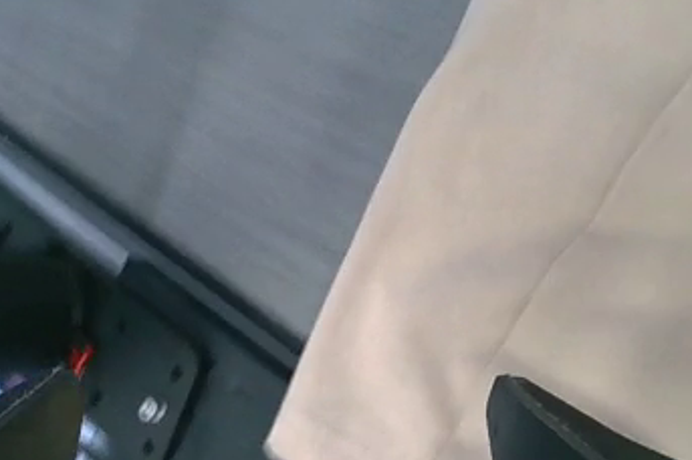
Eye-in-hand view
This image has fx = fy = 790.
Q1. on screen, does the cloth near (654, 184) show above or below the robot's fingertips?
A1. Above.

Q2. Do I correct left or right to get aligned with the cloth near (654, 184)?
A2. Right.

